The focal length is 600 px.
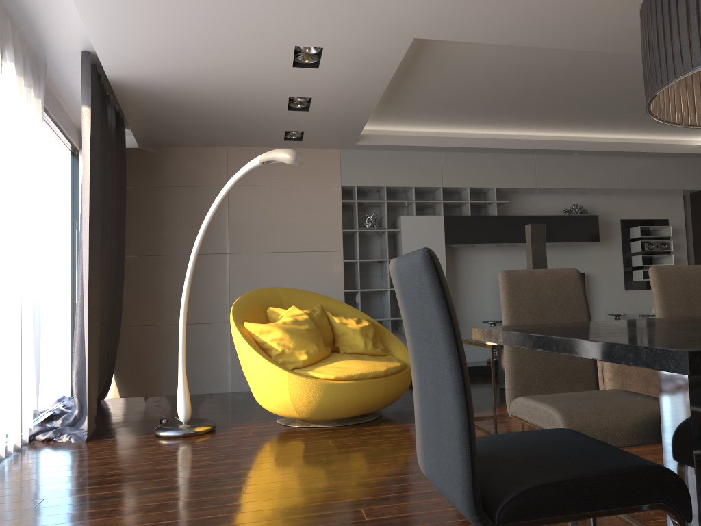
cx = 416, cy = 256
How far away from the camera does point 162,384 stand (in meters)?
5.96

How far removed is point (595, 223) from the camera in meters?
7.16

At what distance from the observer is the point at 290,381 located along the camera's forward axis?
387 cm

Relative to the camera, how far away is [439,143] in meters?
6.52

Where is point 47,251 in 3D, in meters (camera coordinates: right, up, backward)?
(-3.03, 0.04, -4.94)

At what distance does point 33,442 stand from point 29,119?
2172 millimetres

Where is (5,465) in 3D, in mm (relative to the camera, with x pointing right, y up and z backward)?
(-2356, -1191, -3445)

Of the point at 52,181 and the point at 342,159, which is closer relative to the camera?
the point at 52,181

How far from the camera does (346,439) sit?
12.4 feet

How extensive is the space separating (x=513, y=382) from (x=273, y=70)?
116 inches

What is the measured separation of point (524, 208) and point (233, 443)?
469 centimetres

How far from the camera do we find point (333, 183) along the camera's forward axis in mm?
6427

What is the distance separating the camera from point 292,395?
3.88 m

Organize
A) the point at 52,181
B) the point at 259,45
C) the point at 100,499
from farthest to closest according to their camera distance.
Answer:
1. the point at 52,181
2. the point at 259,45
3. the point at 100,499

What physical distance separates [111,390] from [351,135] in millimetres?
3451

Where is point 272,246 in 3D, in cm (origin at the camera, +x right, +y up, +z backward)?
(-149, 10, -622)

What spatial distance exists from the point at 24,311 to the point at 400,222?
3650 millimetres

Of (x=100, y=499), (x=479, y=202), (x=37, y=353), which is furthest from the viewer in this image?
(x=479, y=202)

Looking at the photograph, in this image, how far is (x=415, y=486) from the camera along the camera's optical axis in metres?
2.77

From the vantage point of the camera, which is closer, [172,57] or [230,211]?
[172,57]

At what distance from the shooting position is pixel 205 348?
6022 mm

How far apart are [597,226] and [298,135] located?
363 centimetres

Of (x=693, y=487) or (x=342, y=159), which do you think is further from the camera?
(x=342, y=159)
